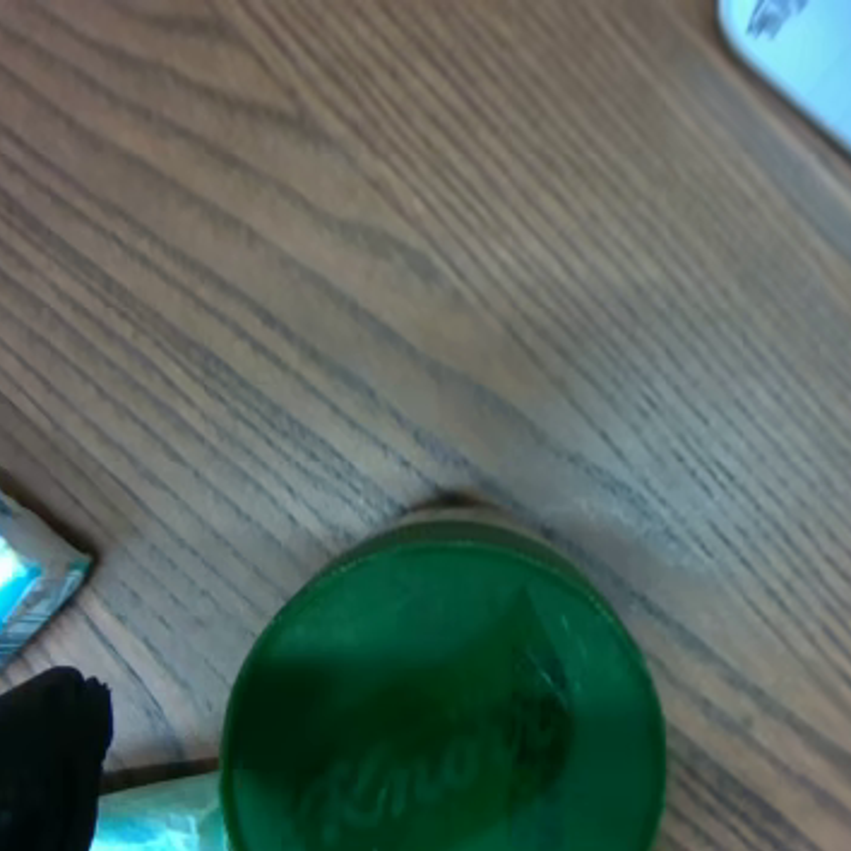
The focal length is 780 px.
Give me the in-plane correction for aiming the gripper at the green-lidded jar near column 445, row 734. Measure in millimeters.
Go 9 mm to the left and 16 mm down.
